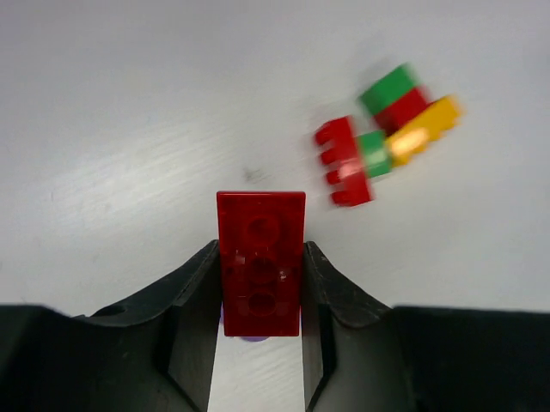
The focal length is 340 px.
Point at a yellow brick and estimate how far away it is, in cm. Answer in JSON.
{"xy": [411, 139], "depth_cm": 24.1}
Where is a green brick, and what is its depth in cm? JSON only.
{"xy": [371, 145], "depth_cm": 23.9}
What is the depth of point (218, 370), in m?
0.258
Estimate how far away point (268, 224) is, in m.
0.126
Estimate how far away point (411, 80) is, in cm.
24.2
